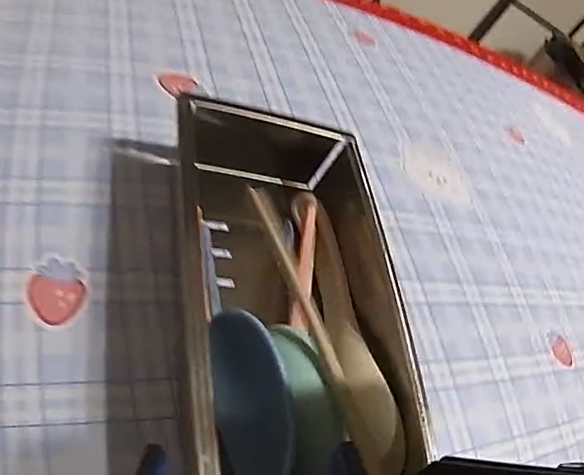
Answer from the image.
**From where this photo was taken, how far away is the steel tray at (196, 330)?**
0.170 metres

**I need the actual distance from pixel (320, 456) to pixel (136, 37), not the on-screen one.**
0.278 metres

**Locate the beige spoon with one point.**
(374, 381)

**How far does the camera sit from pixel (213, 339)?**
0.179 metres

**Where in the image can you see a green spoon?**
(306, 364)

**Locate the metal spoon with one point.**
no metal spoon visible

